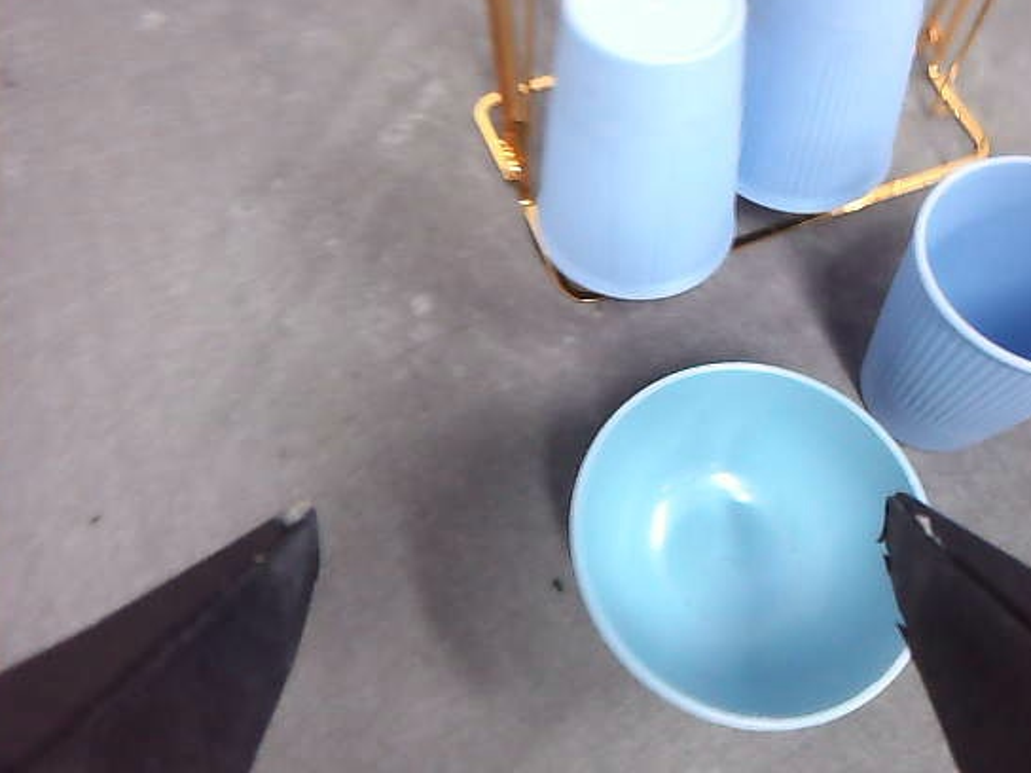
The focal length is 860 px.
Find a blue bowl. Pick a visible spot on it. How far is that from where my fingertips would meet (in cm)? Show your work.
Where the fingertips would meet: at (610, 525), depth: about 12.3 cm
Blue bowl: at (734, 487), depth: about 34.0 cm
Forward = object depth - fingertip depth = 34.0 - 12.3 = 21.7 cm
Right of the fingertips: about 5.1 cm
Down from the fingertips: about 3.7 cm
Total distance = sqrt(forward^2 + right^2 + down^2) = sqrt(21.7^2 + 5.1^2 + 3.7^2) = 22.6 cm
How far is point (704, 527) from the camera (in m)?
0.335
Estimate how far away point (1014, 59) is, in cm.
47.0
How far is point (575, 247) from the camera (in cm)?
33.0
